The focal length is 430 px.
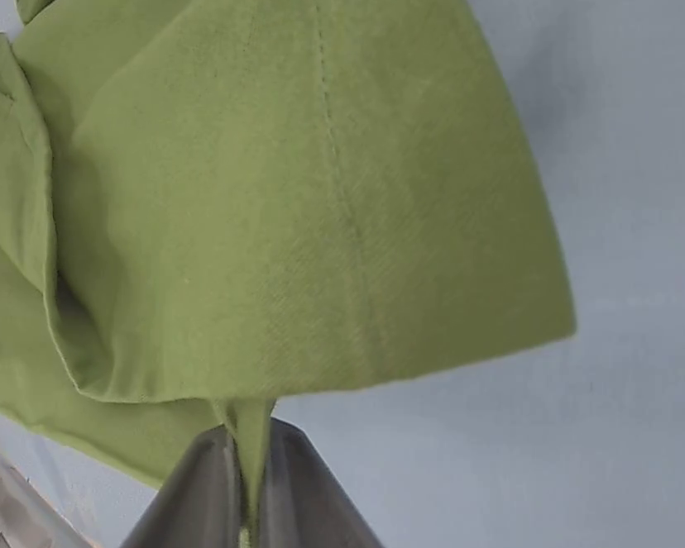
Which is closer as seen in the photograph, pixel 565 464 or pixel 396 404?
pixel 565 464

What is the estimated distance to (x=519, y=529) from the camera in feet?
0.328

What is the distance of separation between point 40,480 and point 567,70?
43.0 centimetres

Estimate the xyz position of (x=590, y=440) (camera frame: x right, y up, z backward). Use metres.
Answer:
(0.056, -0.037, -0.090)

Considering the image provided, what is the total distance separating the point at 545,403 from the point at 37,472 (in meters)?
0.384

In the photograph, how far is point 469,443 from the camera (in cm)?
10.5

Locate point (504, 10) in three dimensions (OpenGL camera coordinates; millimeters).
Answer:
(39, 57, -86)

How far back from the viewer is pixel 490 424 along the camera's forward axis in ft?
0.335

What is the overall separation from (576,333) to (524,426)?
0.024m

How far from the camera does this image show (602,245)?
8.5 centimetres

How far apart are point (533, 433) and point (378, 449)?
0.042 m

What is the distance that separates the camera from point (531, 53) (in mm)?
85

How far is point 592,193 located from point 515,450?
5.9 centimetres

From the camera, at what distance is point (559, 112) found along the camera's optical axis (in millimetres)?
85

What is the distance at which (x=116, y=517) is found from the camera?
21.7 centimetres

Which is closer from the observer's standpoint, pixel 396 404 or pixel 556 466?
pixel 556 466

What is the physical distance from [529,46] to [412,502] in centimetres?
11.7

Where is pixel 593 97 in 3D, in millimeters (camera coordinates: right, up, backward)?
(53, 34, -81)

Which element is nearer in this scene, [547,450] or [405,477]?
[547,450]

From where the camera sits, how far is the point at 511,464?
0.100 metres

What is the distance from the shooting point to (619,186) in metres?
0.081
